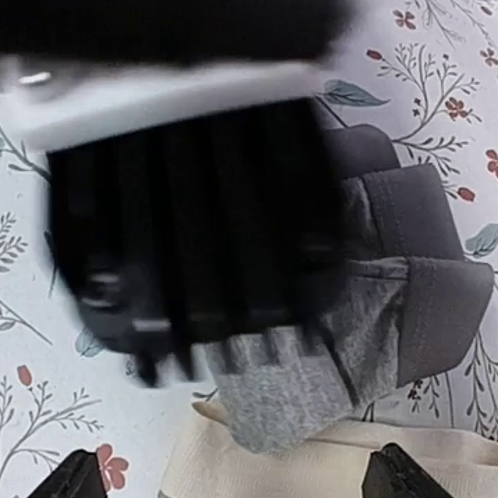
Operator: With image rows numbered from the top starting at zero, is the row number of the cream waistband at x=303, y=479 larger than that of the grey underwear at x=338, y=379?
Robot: Yes
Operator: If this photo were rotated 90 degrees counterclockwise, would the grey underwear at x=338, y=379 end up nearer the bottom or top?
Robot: Top
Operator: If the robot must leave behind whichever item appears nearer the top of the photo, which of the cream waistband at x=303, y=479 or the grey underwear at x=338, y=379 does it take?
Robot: The cream waistband
